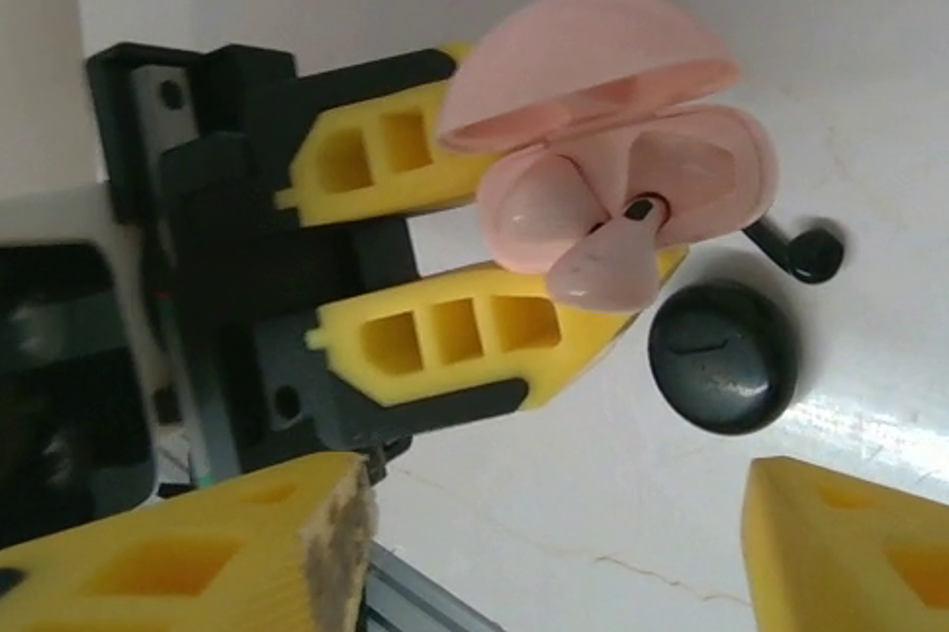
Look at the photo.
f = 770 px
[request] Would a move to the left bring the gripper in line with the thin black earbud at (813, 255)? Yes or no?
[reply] no
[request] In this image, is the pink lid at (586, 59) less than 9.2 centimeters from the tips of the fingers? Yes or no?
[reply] yes
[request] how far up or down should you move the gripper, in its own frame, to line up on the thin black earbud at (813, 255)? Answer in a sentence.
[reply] The up/down offset of the thin black earbud at (813, 255) from the tool axis, in gripper coordinates, is 3.7 centimeters down.
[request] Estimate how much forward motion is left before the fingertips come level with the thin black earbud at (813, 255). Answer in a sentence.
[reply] The approach depth from the fingertips to the thin black earbud at (813, 255) is about 12.4 centimeters.
